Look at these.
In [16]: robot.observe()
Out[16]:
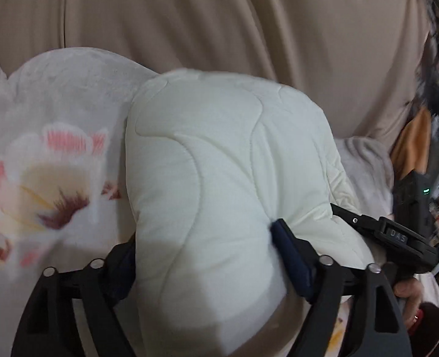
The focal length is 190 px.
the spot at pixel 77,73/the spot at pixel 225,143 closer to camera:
The spot at pixel 225,143
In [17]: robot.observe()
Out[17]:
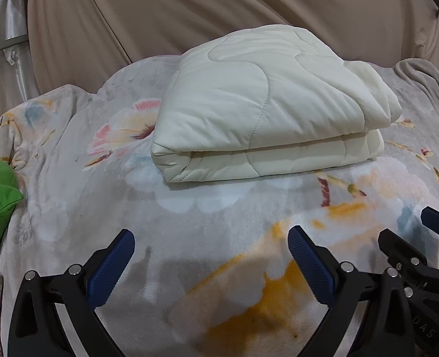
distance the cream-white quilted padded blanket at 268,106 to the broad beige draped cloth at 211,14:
43.2 centimeters
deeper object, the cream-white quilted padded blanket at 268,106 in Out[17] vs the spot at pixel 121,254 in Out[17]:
The cream-white quilted padded blanket at 268,106 in Out[17]
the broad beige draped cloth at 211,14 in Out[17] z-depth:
35.2 centimeters
